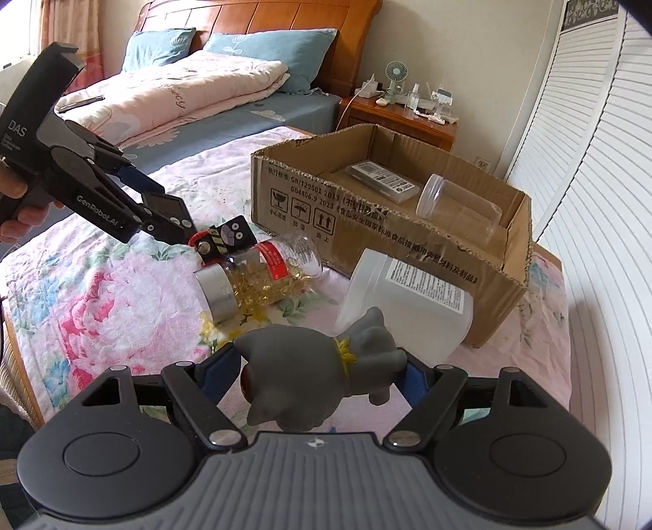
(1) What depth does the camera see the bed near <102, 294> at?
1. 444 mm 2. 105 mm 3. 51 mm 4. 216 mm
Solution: 4
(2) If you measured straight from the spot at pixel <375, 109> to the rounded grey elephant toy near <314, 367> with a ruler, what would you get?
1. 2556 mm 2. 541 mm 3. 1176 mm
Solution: 3
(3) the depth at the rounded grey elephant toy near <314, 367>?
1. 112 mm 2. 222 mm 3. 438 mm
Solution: 1
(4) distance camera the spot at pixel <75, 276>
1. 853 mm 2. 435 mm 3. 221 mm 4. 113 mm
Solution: 3
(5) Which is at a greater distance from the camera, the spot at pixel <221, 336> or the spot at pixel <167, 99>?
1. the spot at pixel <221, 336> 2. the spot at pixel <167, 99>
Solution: 2
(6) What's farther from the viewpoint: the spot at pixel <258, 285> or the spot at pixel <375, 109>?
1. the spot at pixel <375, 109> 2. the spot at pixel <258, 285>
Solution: 1
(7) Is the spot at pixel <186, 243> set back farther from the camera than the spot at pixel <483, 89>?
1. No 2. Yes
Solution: 1
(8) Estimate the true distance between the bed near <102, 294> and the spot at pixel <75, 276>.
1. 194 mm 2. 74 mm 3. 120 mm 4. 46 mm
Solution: 4
